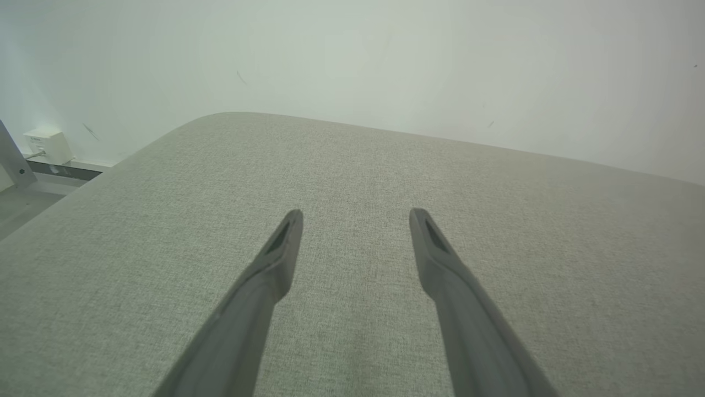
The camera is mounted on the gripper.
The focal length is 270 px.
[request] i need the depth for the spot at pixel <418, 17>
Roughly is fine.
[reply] 20 in
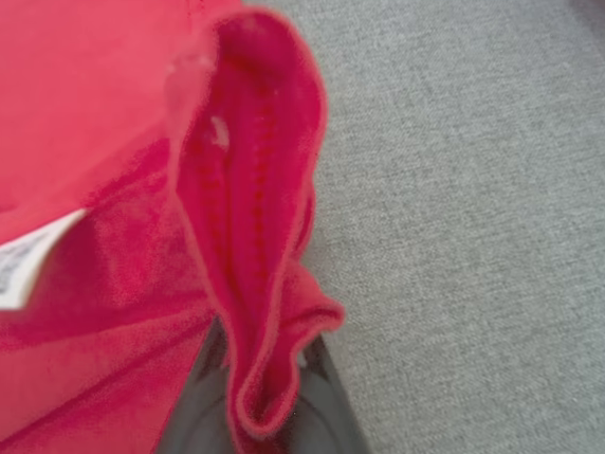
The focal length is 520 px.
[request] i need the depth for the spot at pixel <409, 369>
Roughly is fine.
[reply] 5 in
